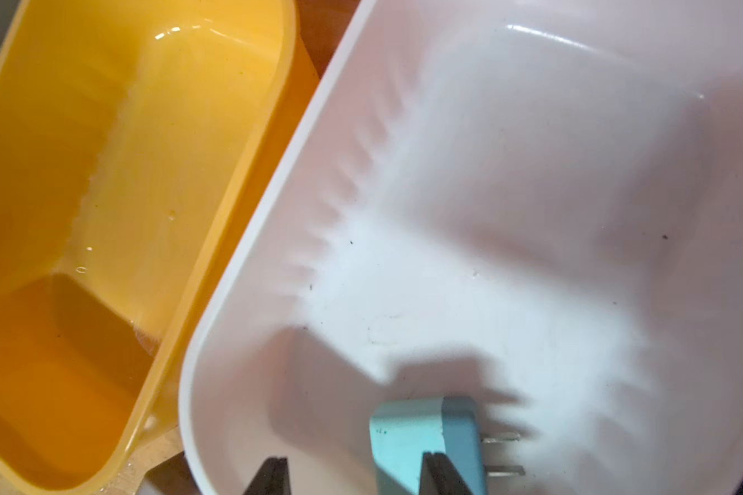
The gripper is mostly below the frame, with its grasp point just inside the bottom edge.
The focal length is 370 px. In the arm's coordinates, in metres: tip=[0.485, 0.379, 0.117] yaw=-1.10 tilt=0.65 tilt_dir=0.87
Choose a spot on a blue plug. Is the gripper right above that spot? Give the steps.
Blue plug: pixel (406, 438)
Spot straight below the gripper: (400, 412)
Error right in the image ≈ 0.003 m
Error up in the image ≈ -0.009 m
Image right, in the arm's axes = (cos(yaw), sin(yaw)) = (cos(-1.10), sin(-1.10)) = (0.454, -0.891)
Image up, in the arm's axes = (-sin(yaw), cos(yaw)) = (0.891, 0.454)
Move = error right × image right + error up × image up = 0.003 × (0.454, -0.891) + (-0.009) × (0.891, 0.454) = (-0.007, -0.007) m
New position = tip + move = (0.485, 0.379) + (-0.007, -0.007) = (0.478, 0.372) m
Length of the move = √((-0.007)² + (-0.007)²) = 0.010 m
Lined up (within 0.02 m)? 0.010 < 0.02, so yes
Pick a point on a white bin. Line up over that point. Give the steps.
White bin: pixel (583, 140)
Spot straight below the gripper: (400, 412)
Error right in the image ≈ 0.080 m
Error up in the image ≈ 0.112 m
Image right, in the arm's axes = (cos(yaw), sin(yaw)) = (cos(-1.10), sin(-1.10)) = (0.454, -0.891)
Image up, in the arm's axes = (-sin(yaw), cos(yaw)) = (0.891, 0.454)
Move = error right × image right + error up × image up = 0.080 × (0.454, -0.891) + 0.112 × (0.891, 0.454) = (0.136, -0.020) m
New position = tip + move = (0.485, 0.379) + (0.136, -0.020) = (0.621, 0.359) m
Length of the move = √(0.136² + (-0.020)²) = 0.137 m
Lined up before moving (within 0.02 m)? 0.137 ≥ 0.02, so no
